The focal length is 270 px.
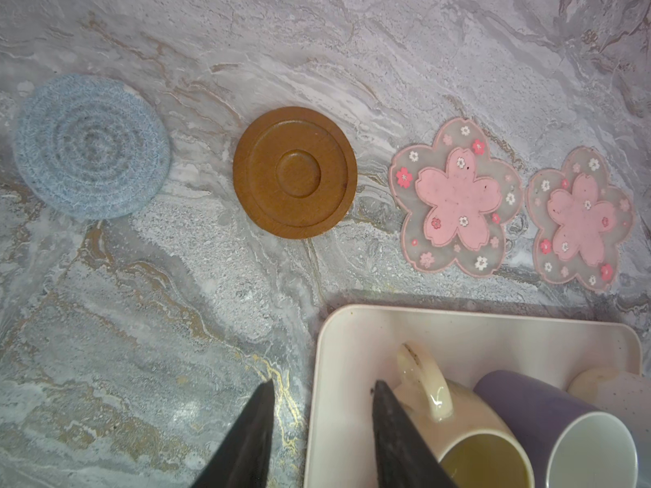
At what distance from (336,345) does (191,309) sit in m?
0.130

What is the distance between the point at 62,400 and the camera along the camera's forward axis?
0.697 feet

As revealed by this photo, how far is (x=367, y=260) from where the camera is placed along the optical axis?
0.265 m

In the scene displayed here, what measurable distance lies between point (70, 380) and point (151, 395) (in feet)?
0.195

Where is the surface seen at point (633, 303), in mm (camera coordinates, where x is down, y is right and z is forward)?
(68, 373, 335)

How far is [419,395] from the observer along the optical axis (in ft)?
0.670

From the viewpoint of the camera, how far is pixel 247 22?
241mm

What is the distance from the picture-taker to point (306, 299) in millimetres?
252

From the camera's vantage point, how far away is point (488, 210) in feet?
0.952

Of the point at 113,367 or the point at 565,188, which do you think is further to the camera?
the point at 565,188

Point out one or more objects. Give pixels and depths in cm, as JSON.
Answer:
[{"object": "squat olive-yellow mug", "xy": [481, 447], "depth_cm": 21.7}, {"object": "cream-beige rounded-rectangle tray", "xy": [358, 334], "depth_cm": 25.9}, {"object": "table", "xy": [105, 338], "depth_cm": 21.8}]

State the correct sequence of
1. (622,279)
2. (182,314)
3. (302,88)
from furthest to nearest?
(622,279) > (302,88) > (182,314)

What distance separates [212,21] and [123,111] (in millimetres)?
105

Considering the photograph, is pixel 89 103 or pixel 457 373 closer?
pixel 89 103

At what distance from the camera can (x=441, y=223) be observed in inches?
10.95

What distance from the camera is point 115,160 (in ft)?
0.714

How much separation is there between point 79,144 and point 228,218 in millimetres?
124

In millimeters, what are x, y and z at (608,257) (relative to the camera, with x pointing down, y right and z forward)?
(15, 333, 324)
